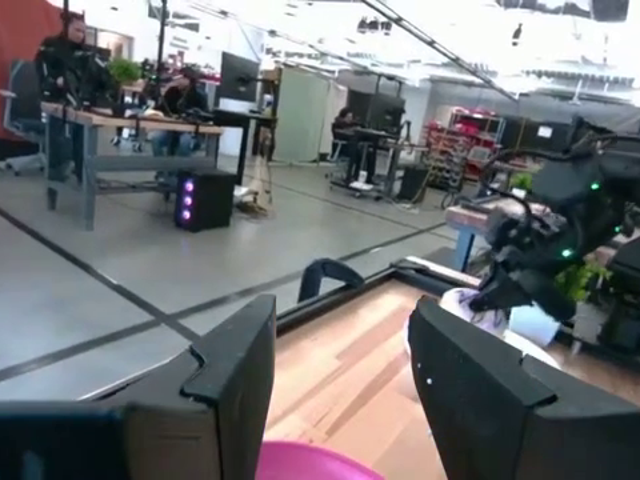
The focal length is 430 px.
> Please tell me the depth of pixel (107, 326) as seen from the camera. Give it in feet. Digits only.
7.0
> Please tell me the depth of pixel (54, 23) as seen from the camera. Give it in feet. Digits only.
12.8
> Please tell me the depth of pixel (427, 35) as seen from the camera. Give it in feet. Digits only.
17.6
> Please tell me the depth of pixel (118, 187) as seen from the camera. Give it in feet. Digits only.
13.9
